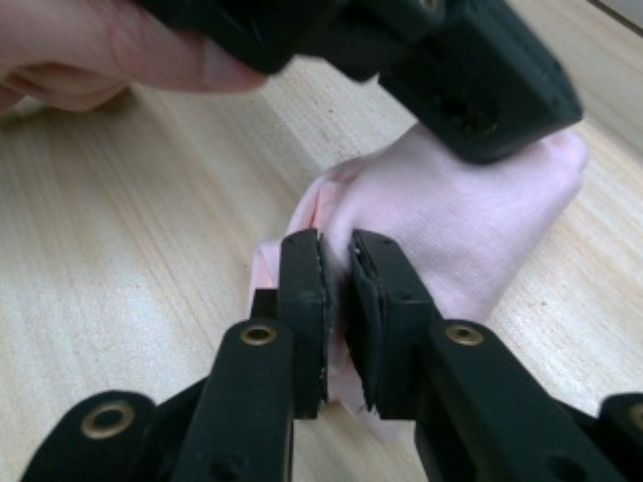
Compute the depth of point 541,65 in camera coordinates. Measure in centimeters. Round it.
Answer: Its depth is about 9 centimeters.
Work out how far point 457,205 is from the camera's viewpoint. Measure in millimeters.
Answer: 92 millimeters.
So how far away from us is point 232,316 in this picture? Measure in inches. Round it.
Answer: I'd estimate 5 inches.
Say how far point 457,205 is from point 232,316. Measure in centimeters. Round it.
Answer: Just about 7 centimeters.
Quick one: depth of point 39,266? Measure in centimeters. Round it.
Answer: 14 centimeters.
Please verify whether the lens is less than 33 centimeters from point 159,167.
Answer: yes
